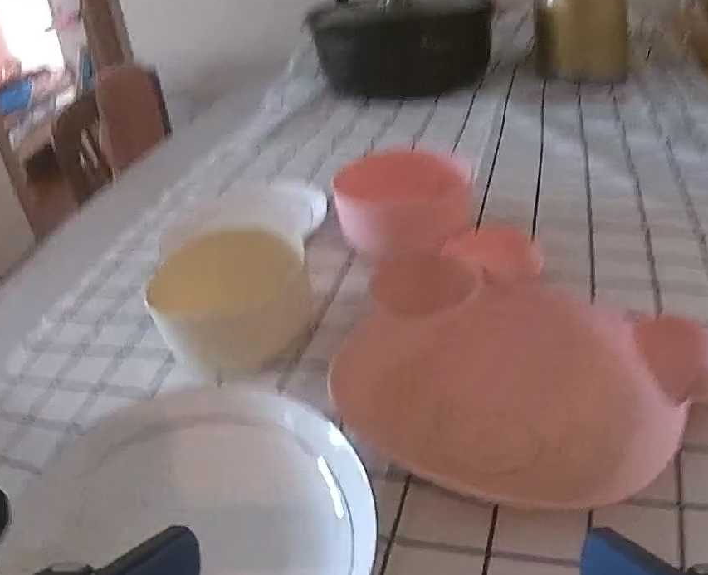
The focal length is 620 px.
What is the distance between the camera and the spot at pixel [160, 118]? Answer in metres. About 1.416 metres.
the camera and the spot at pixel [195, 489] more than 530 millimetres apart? no
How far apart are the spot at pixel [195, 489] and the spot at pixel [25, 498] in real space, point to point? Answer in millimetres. About 99 millimetres.
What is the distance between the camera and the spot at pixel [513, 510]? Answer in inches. 11.2 inches or so.
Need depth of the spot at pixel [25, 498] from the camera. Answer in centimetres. It's roughly 29.2 centimetres from the lens.
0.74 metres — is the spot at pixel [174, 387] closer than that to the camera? yes
